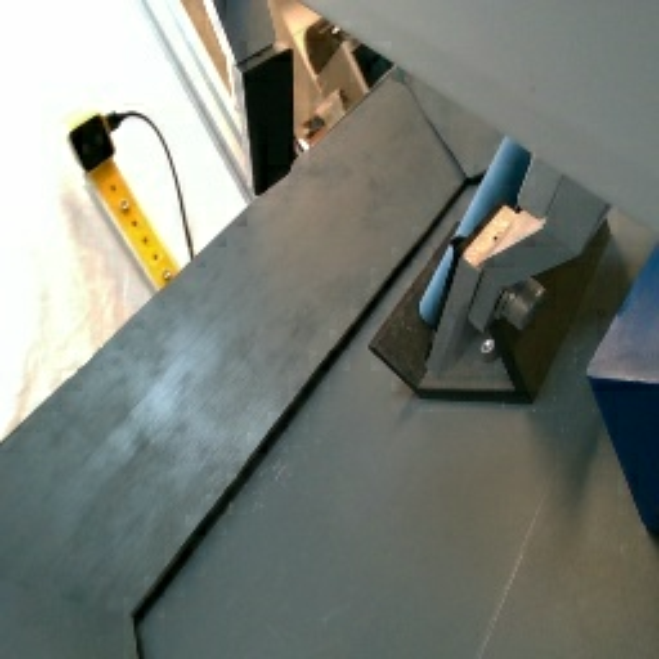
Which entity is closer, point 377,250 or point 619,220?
point 619,220

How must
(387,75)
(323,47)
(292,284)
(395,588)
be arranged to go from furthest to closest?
(323,47) → (387,75) → (292,284) → (395,588)

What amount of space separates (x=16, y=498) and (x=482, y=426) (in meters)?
0.391

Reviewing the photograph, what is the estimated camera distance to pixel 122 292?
1.772ft

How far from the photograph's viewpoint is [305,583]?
0.220 metres

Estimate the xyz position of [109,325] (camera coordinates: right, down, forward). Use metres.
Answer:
(-0.275, -0.006, 0.518)

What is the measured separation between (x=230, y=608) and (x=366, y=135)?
0.489m

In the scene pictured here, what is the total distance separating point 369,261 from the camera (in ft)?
1.509

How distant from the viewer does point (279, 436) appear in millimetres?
377

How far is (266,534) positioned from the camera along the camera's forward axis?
0.278m

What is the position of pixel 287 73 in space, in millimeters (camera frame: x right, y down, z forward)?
(-14, -75, 155)

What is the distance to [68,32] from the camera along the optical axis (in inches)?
20.44

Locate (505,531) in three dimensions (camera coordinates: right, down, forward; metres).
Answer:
(0.075, 0.061, 0.163)

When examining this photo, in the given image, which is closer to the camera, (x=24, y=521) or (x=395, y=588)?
(x=395, y=588)

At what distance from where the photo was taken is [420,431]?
9.58 inches

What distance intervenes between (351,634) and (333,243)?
348 mm

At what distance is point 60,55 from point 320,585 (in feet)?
1.907

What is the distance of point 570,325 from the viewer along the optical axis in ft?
0.719

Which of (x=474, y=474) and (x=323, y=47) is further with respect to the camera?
(x=323, y=47)

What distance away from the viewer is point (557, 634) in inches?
5.00

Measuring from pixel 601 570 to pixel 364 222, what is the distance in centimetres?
39.5

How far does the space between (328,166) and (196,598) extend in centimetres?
42.0

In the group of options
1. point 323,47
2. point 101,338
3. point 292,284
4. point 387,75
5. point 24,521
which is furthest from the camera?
point 323,47
